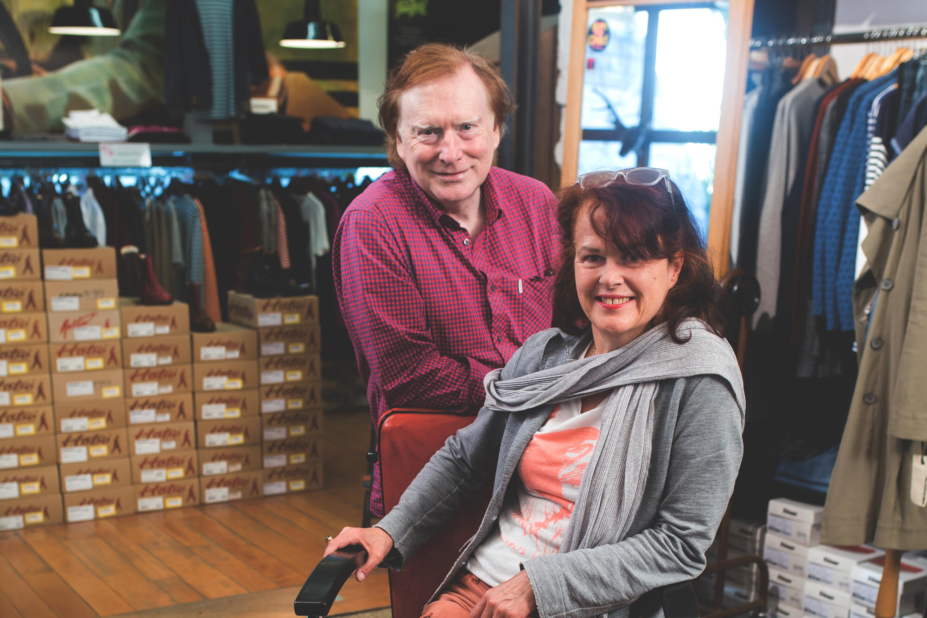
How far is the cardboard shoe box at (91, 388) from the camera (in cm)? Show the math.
Endpoints: (53, 388), (123, 383)
Physical size ≈ 33.9 cm
Size in the image = √((123 − 53)² + (388 − 383)²) = 70 px
Focal length ≈ 780 px
Depth = focal length × physical size / size in the image = 780 × 33.9 / 70 = 377.7 cm
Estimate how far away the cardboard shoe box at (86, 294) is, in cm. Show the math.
Endpoints: (45, 296), (118, 294)
Physical size ≈ 34.9 cm
Size in the image = √((118 − 45)² + (296 − 294)²) = 73 px
Depth = focal length × physical size / size in the image = 780 × 34.9 / 73 = 372.9 cm
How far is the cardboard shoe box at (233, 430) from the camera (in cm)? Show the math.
Endpoints: (197, 434), (260, 430)
Physical size ≈ 32.9 cm
Size in the image = √((260 − 197)² + (434 − 430)²) = 63 px
Depth = focal length × physical size / size in the image = 780 × 32.9 / 63 = 407.3 cm
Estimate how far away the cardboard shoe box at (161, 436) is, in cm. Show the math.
Endpoints: (128, 440), (194, 436)
Physical size ≈ 33.4 cm
Size in the image = √((194 − 128)² + (440 − 436)²) = 66 px
Depth = focal length × physical size / size in the image = 780 × 33.4 / 66 = 394.7 cm
